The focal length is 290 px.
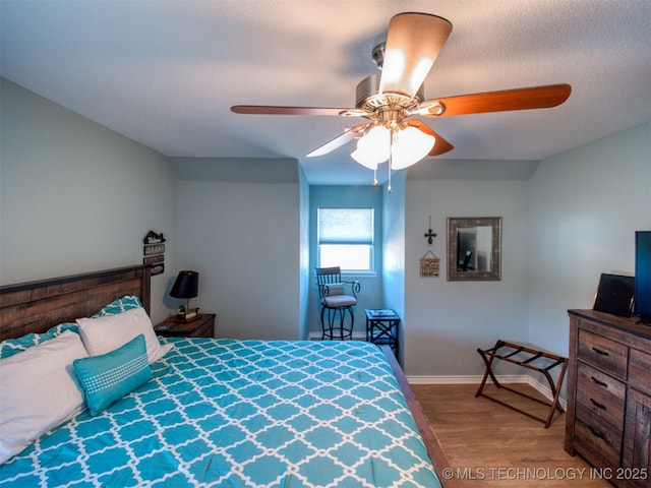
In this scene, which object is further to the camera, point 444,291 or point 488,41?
point 444,291

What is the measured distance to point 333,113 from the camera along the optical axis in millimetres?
1274

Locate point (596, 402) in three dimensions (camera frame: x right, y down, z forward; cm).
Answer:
(190, 111, 202)

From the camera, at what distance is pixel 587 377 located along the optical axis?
2104 millimetres

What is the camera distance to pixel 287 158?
10.1ft

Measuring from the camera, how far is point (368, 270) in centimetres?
476

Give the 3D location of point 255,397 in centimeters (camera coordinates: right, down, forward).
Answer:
(-40, 88, 165)

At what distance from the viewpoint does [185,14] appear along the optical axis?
1.10 meters

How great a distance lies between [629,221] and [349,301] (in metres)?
2.84

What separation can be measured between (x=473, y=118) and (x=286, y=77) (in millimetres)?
1367

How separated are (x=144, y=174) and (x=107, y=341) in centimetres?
167

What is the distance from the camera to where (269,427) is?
1.39 metres

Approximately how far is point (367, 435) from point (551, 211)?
9.86 ft

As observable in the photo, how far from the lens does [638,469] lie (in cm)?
174

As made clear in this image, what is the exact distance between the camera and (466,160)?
10.3ft

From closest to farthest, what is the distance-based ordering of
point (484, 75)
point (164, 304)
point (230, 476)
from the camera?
point (230, 476)
point (484, 75)
point (164, 304)

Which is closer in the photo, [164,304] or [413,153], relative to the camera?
[413,153]

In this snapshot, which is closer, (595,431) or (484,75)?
(484,75)

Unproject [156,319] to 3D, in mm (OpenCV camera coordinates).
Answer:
(-1731, 775, 2955)

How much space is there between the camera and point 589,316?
2.09 m

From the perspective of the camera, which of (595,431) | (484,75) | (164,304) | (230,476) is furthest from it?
(164,304)

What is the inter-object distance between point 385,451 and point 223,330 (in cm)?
258

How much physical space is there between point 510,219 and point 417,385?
2177mm
